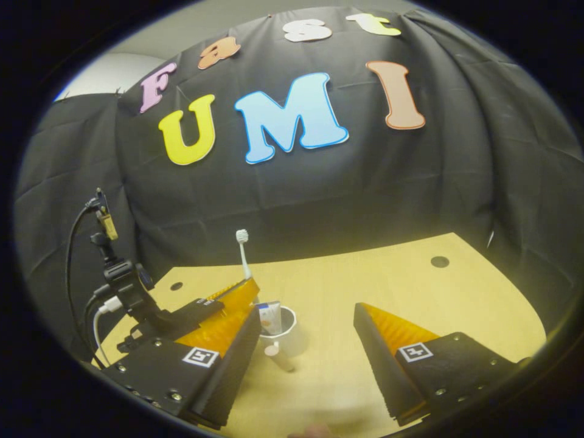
Is it more than 500mm from the camera to the point at (458,309)? Reply YES or NO.

NO.

the depth at the point at (336,294)? In mm, please. Tell me briefly.

Somewhere near 406mm.

Does the point at (275,256) appear deeper in the image than the point at (299,165)? Reply YES or NO.

YES.

I'm trying to figure out if the point at (164,225) or the point at (322,167) is closer to the camera. Which? Tell me briefly.

That's the point at (322,167).

Can you tell if the point at (215,145) is more than 840mm away from the camera? Reply YES or NO.

NO.

